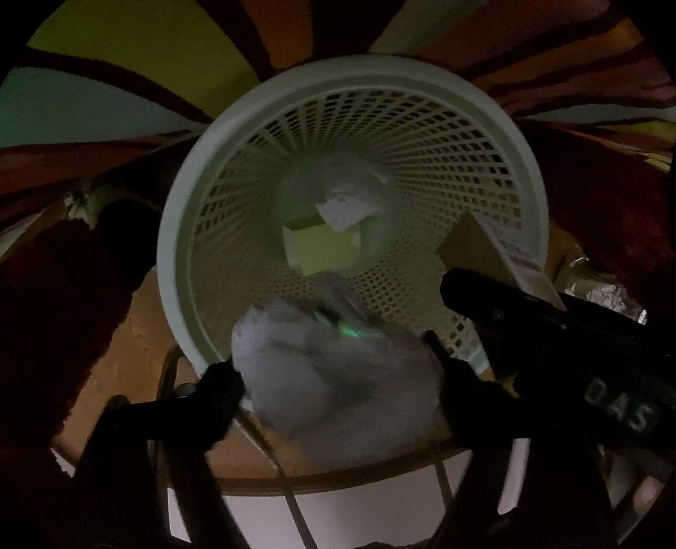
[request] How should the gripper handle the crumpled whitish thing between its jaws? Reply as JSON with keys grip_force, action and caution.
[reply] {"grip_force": "light", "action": "move it over the basket opening, then open the jaws", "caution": "it looks soft and light, so check it doesn't cling to a finger on release"}
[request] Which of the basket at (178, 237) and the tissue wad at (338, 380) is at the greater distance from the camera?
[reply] The basket is farther.
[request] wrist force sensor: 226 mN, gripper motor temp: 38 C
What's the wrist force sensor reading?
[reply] 226 mN
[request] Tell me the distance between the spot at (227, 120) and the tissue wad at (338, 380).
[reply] Close to 10.4 centimeters.
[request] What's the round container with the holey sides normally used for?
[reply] Holding waste paper or light items
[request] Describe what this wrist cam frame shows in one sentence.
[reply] A dim view of black gripper jaws holding a crumpled whitish wad at the mouth of a pale perforated plastic basket with some paper scraps inside, with multicoloured striped fabric behind it.
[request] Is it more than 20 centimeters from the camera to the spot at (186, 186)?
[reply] no
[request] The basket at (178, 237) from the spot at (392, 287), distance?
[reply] Looks like 23.8 centimeters.
